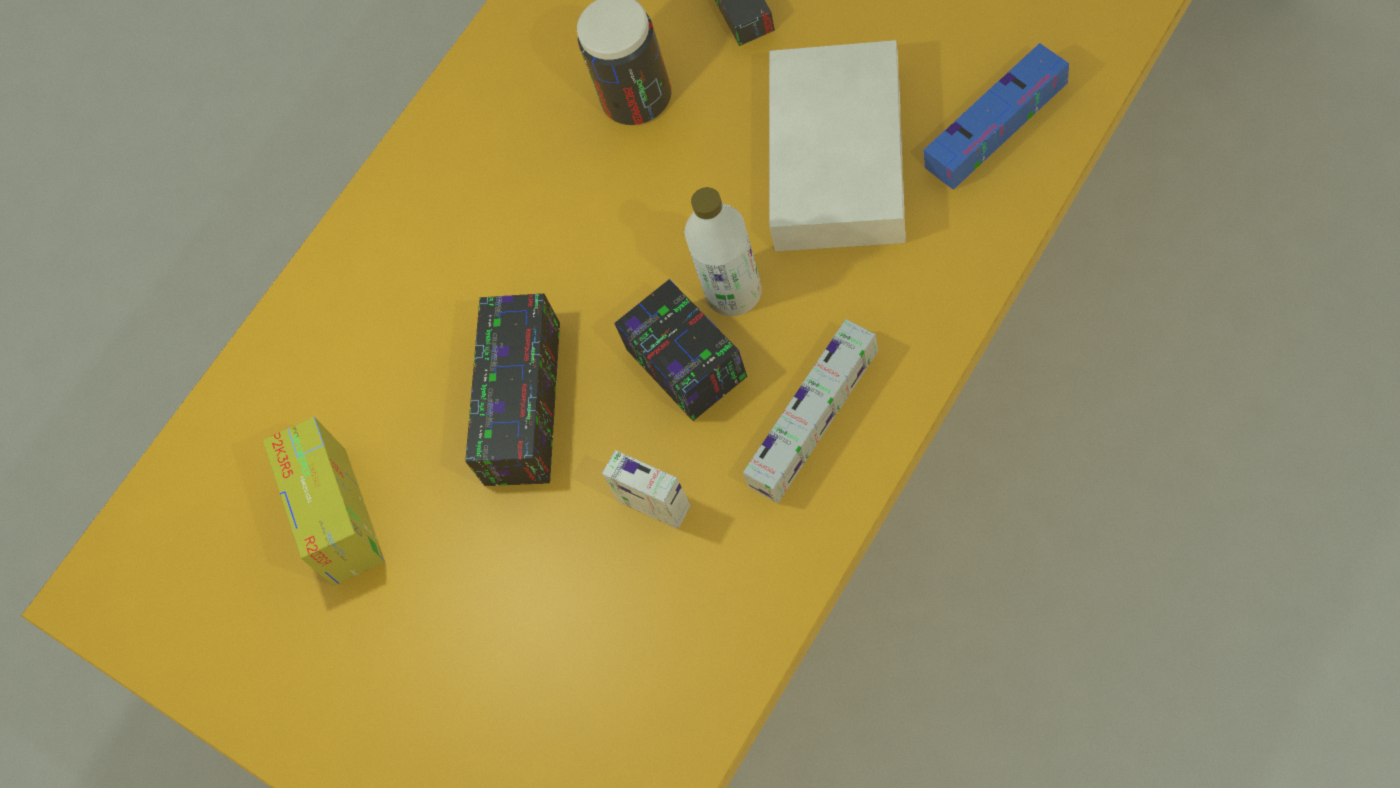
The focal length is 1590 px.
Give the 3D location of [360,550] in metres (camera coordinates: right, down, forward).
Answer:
(-0.353, 0.163, 1.648)

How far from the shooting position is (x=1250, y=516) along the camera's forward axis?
2.190 m

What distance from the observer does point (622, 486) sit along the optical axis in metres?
1.610

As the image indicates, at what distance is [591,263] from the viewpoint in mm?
1807

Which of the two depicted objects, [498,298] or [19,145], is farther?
[19,145]

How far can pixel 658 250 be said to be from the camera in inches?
70.86

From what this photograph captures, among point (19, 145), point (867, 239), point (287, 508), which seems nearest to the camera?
point (287, 508)

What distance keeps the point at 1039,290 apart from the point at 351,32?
1301 mm

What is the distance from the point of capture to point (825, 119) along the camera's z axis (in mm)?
1771

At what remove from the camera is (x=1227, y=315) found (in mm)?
2318

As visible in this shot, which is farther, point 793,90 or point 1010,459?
point 1010,459

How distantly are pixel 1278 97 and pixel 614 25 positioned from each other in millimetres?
1209

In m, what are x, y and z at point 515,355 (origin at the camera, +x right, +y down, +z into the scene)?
(-0.197, -0.041, 1.691)

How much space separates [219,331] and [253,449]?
2.886ft

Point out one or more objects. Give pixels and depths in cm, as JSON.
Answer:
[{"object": "box", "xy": [646, 489], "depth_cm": 159.0}]

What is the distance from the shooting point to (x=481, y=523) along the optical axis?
169.5 centimetres

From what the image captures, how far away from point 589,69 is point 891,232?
0.392 metres

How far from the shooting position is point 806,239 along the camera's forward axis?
1748mm
